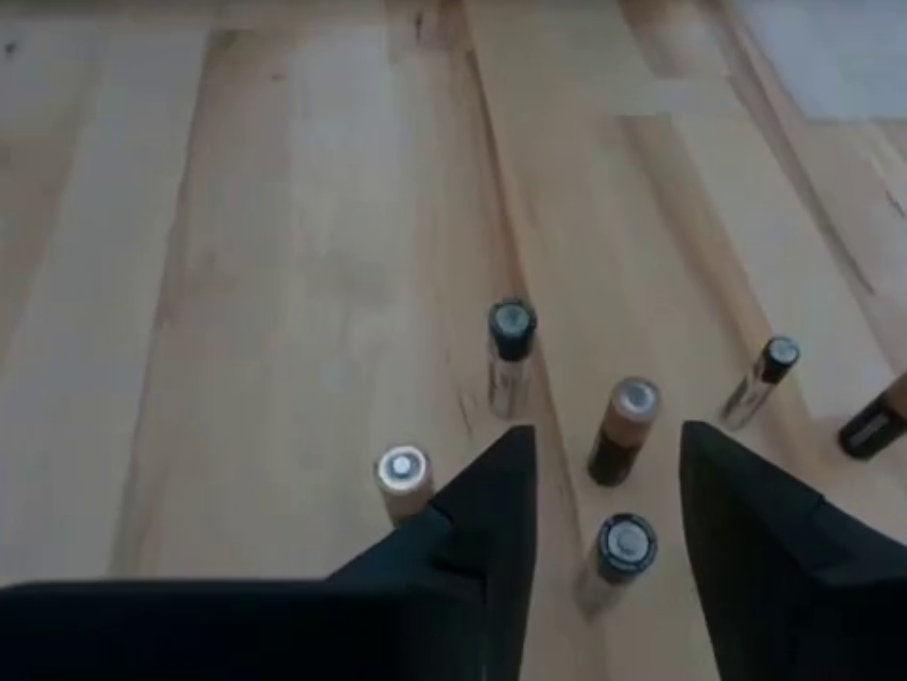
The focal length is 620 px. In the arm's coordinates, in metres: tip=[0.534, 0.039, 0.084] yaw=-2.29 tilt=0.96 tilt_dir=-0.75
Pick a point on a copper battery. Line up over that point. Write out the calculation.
Copper battery: at (405, 466)
Where the gripper would land: (558, 578)
Error right in the picture ≈ -0.041 m
Error up in the picture ≈ 0.013 m
Picture right, in the arm's axes = (cos(yaw), sin(yaw)) = (cos(-2.29), sin(-2.29)) = (-0.659, -0.752)
Picture up, in the arm's axes = (-sin(yaw), cos(yaw)) = (0.752, -0.659)
Move = error right × picture right + error up × picture up = -0.041 × (-0.659, -0.752) + 0.013 × (0.752, -0.659) = (0.037, 0.022) m
Target = tip + move = (0.534, 0.039) + (0.037, 0.022) = (0.571, 0.061) m
Length of the move = √(0.037² + 0.022²) = 0.043 m
Lined up already (within 0.02 m)? 0.043 ≥ 0.02, so no
